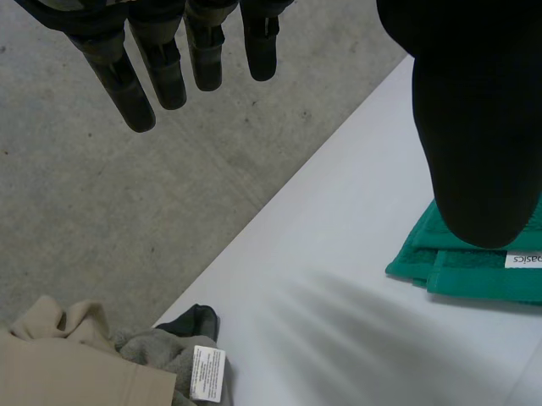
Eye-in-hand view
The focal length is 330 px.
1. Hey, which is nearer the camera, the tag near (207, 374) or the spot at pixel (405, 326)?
Closer: the spot at pixel (405, 326)
